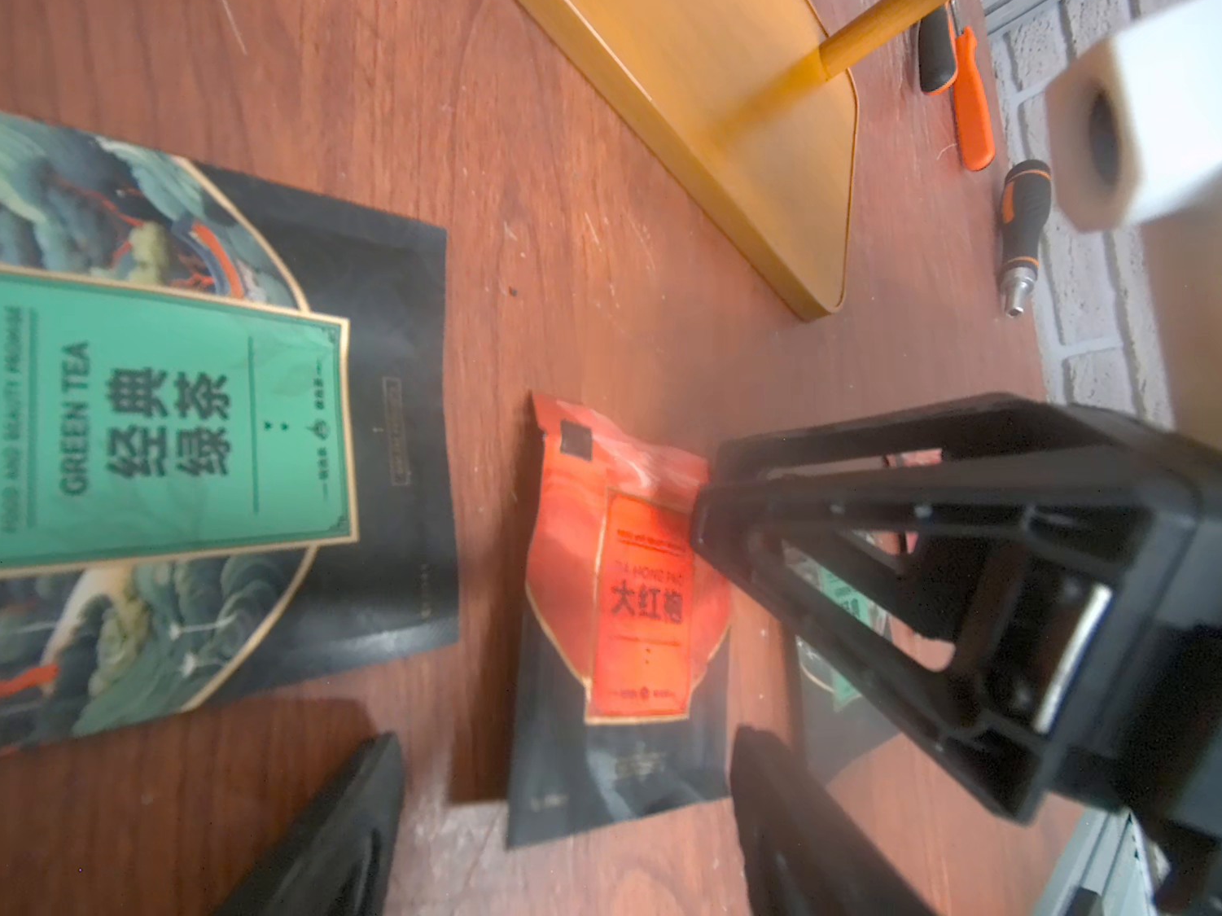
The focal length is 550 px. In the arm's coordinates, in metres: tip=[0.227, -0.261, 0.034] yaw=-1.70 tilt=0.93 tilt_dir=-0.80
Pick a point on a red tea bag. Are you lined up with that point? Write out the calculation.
Red tea bag: at (634, 608)
Going straight down, the gripper lands at: (497, 723)
Gap right in the image ~ 0.035 m
Gap up in the image ~ 0.020 m
Image right, in the arm's axes = (cos(yaw), sin(yaw)) = (cos(-1.70), sin(-1.70)) = (-0.129, -0.992)
Image up, in the arm's axes = (-sin(yaw), cos(yaw)) = (0.992, -0.129)
Move = gap right * image right + gap up * image up = 0.035 * (-0.129, -0.992) + 0.020 * (0.992, -0.129) = (0.015, -0.037) m
Goal = tip + move = (0.227, -0.261) + (0.015, -0.037) = (0.242, -0.298) m
Distance to move = sqrt(0.015**2 + (-0.037)**2) = 0.040 m
Lined up (within 0.02 m)? 0.040 >= 0.02, so no
